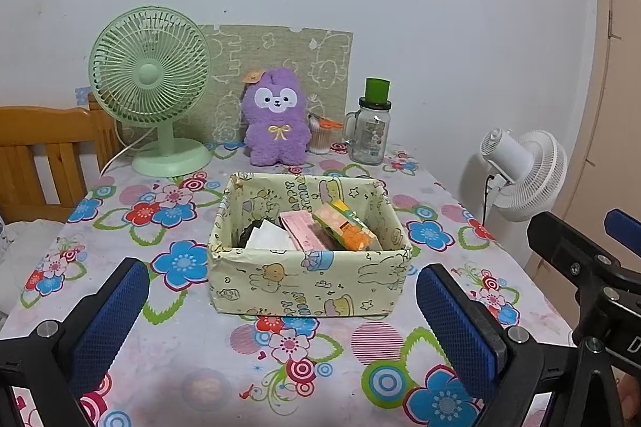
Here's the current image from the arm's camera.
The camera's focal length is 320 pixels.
Query: Once the image is turned upside down by a half-turn rotation, is the mint-green desk fan near (151, 59) on the left or right of the fluffy purple plush bunny near (278, 135)?
Result: right
Query: If I put my fingers on the right side of the green lid near (375, 87), from the camera's view, are they between the green lid near (375, 87) and the fluffy purple plush bunny near (278, 135)?
Result: no
Query: Would it be wrong to deny that the green lid near (375, 87) is to the left of the mint-green desk fan near (151, 59), from the camera's perspective?
Result: no
